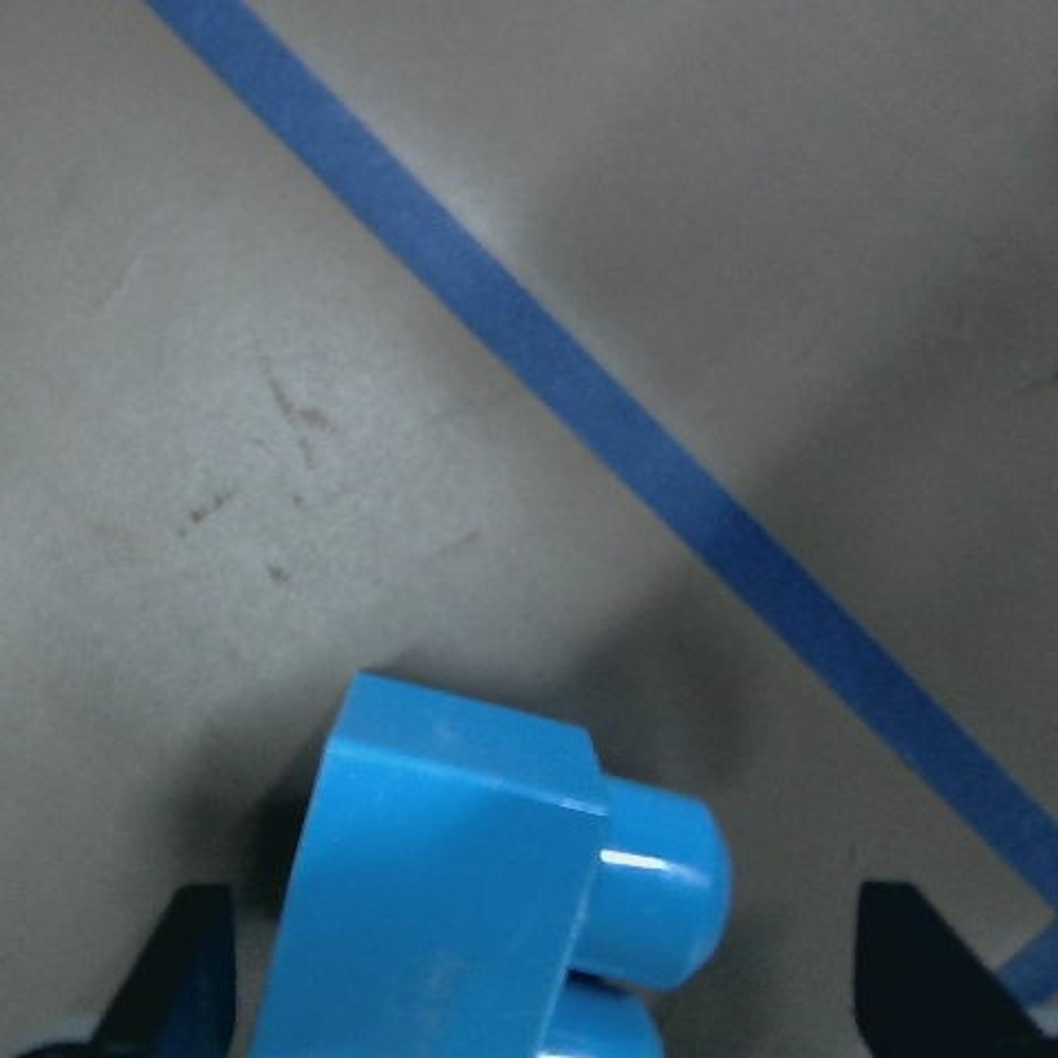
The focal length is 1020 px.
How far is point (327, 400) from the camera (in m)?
0.152
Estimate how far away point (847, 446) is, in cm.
15.2
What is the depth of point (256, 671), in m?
0.158
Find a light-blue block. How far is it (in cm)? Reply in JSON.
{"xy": [474, 865], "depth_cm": 13.1}
